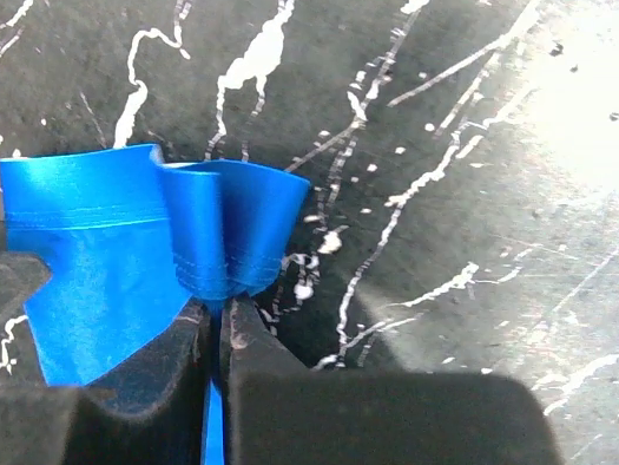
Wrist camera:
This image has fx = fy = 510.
Q1. Which one's nearer, pixel x=213, y=250 or pixel x=605, y=426?
A1. pixel x=213, y=250

Q2. Of pixel x=245, y=96 and pixel x=41, y=146, which has the smaller depth?
A2. pixel x=245, y=96

Q3. If I'm looking through this camera, how far away is pixel x=280, y=60?
A3. approx. 172 mm

Q4. Quick check: how far is pixel x=338, y=321 from pixel x=605, y=426?
A4. approx. 93 mm

Q5. Looking at this photo, would you say pixel x=338, y=321 is nearer to the camera than pixel x=318, y=7? True or false?
A5. false

